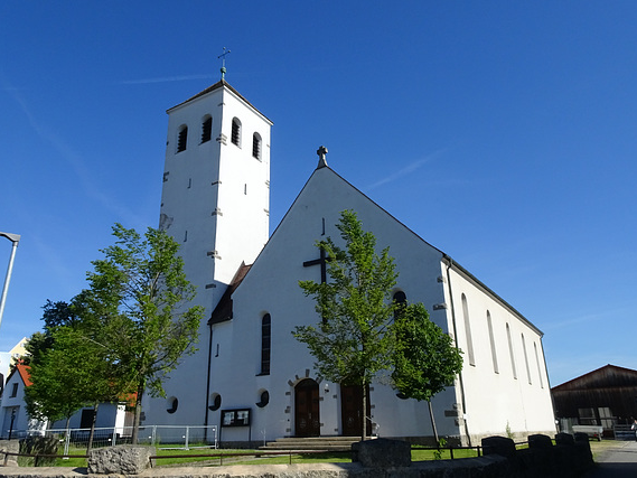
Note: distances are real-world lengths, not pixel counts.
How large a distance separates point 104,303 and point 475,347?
16.3 m

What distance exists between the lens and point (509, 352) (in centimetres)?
2960

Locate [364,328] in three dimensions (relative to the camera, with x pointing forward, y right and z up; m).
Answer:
(16.26, 1.55, -3.03)

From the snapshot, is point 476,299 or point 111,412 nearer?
point 476,299

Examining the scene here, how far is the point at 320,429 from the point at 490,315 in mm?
12090

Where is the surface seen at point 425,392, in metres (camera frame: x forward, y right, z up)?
(17.05, 3.81, -5.44)

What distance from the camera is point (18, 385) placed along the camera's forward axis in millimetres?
45413

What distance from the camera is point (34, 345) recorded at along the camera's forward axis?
44.2 meters

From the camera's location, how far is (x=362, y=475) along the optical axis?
8036 millimetres

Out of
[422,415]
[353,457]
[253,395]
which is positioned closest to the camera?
[353,457]

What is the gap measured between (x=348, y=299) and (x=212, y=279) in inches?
545

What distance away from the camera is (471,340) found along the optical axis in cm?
2238

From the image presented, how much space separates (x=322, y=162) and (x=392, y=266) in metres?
9.55

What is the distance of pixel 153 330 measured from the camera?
17.1 m

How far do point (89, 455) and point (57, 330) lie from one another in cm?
1296

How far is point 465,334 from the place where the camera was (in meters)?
22.1

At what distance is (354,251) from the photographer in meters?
17.8

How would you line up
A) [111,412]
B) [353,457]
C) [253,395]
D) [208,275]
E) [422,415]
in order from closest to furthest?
[353,457] < [422,415] < [253,395] < [208,275] < [111,412]

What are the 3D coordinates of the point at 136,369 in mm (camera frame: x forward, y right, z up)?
(17070, -6462, -4640)

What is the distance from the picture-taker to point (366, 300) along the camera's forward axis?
1734cm

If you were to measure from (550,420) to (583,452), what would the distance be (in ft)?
70.6

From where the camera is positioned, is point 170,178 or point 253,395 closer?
point 253,395

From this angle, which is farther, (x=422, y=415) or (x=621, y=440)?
(x=621, y=440)
